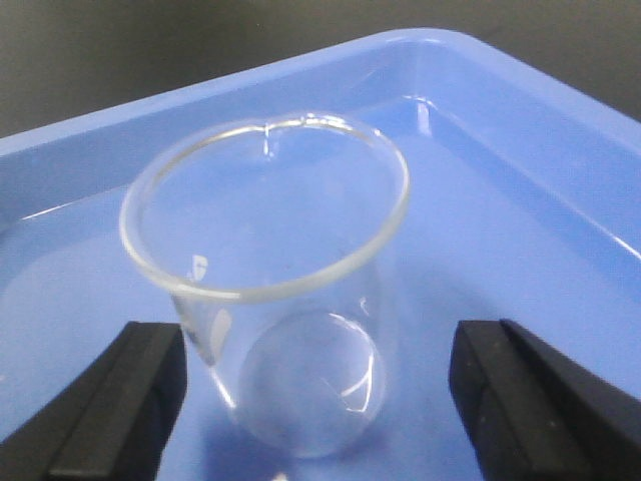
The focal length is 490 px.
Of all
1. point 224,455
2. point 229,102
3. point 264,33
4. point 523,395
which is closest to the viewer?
point 523,395

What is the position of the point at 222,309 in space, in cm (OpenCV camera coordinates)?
(-2.4, 2.1, 12.0)

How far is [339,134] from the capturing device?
15.0cm

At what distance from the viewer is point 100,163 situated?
0.22 m

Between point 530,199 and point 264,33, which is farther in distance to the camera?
point 264,33

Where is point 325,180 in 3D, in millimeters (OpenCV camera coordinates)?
(1, -14, 159)

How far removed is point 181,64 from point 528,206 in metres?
0.25

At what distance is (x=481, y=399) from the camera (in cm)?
9.1

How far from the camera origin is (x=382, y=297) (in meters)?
0.18

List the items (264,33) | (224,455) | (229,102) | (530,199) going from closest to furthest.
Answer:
(224,455) < (530,199) < (229,102) < (264,33)

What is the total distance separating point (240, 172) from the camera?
16.4 cm

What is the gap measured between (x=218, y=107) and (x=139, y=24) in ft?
0.74

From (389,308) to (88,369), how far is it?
0.363 feet

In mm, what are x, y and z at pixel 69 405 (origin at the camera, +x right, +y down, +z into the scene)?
(-40, 28, 78)

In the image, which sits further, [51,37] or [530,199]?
[51,37]

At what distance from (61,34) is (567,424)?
44.2cm

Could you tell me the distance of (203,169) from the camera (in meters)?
0.15

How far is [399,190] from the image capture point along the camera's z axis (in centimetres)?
12.1

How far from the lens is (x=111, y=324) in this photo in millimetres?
180

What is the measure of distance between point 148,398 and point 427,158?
0.18 m

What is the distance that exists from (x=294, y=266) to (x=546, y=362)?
0.10 m

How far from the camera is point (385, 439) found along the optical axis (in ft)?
0.47

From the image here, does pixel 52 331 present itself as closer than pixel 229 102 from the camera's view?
Yes
